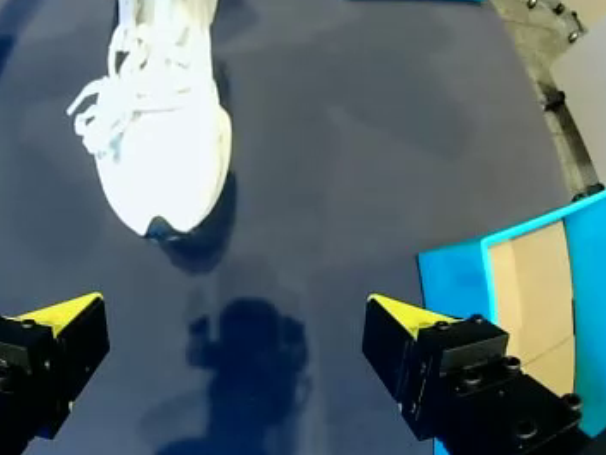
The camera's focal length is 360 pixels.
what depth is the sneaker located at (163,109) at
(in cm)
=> I'd say 21.0 centimeters.
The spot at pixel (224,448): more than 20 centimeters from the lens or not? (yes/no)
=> yes
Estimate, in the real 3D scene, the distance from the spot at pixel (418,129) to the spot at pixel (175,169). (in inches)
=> roughly 14.4 inches
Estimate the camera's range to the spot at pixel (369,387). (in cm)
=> 42.1 centimeters.
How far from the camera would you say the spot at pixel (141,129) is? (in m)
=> The spot at pixel (141,129) sits about 0.212 meters away.
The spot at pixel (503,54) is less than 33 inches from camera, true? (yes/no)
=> yes
